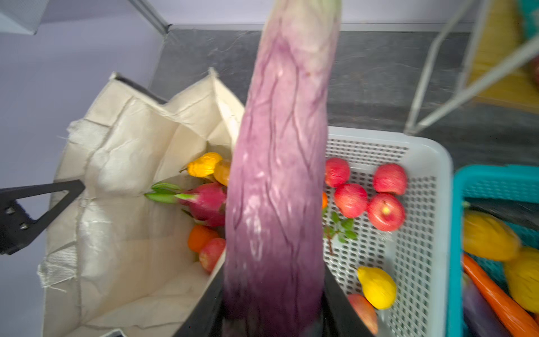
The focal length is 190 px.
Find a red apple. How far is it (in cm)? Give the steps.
Pixel: (386, 212)
Endpoints: (373, 225), (398, 200)
Size in pixels = √((398 - 373)² + (225 - 200)²) = 35 px
Actual size ≈ 5.8 cm
Distance from the camera = focal length · actual size / size in pixels = 190 · 5.8 / 35 = 31.5 cm
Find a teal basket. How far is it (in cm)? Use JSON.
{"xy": [487, 183], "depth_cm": 28.2}
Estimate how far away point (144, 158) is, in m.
0.34
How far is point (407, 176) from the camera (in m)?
0.34
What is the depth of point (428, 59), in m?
0.41
